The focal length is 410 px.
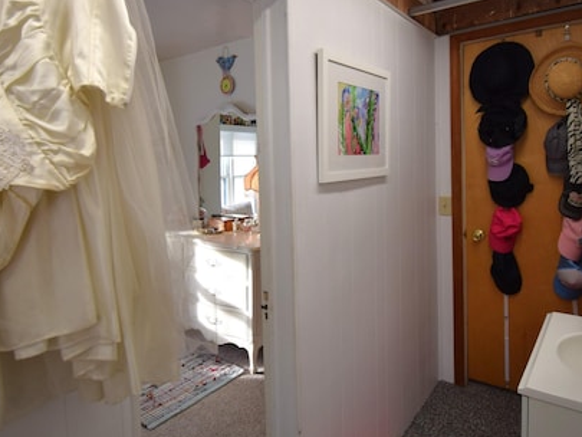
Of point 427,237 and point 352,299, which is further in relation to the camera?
point 427,237

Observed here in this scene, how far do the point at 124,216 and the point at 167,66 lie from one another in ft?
11.5

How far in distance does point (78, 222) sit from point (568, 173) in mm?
2335

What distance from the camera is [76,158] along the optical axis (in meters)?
0.53

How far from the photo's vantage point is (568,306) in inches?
90.0

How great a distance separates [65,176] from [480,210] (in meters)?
2.41

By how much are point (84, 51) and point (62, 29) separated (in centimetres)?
6

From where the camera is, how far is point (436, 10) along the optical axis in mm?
2147

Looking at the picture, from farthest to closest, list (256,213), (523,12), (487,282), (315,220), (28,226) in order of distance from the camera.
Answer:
(256,213)
(487,282)
(523,12)
(315,220)
(28,226)

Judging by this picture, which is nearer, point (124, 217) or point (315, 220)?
point (124, 217)

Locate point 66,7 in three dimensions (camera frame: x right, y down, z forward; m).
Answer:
(-0.31, -0.30, 0.54)

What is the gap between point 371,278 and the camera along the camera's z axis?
187 centimetres

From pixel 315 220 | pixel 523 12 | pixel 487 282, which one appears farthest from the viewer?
pixel 487 282

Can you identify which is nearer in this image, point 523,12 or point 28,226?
point 28,226

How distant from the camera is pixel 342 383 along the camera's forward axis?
1.69m

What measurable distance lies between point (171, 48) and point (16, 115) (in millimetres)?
3174

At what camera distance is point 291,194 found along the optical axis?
137cm

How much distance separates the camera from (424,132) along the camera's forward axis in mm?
2350

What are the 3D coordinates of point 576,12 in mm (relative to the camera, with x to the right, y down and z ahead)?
(1475, -1067, 2048)

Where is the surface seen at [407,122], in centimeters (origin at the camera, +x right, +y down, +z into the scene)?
(61, -51, 212)

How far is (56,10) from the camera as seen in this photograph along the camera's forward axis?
53 centimetres

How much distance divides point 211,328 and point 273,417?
5.34 feet

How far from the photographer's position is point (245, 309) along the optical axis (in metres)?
2.79
